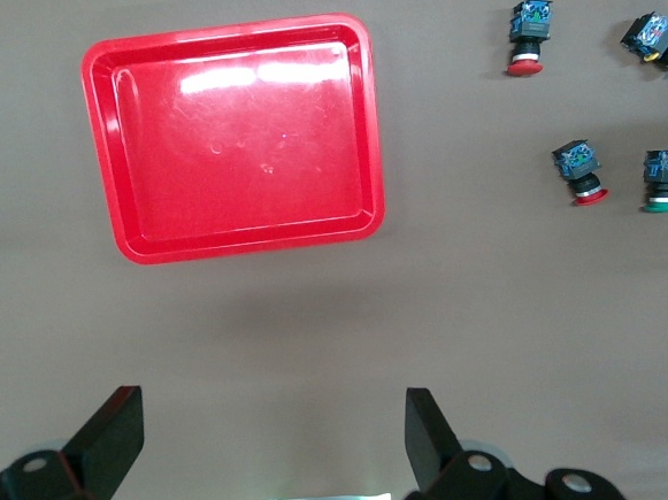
Does the red tray @ [237, 135] measure less than 17 centimetres from side to side? (Y/N)
N.
From the camera, how far is the red tray @ [237, 135]? Answer in centimeters.
54.7
